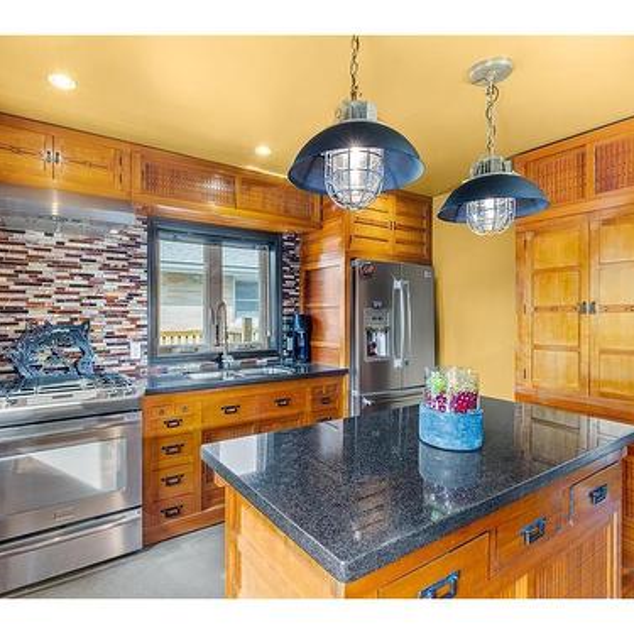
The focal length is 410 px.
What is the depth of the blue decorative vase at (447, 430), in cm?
138.2
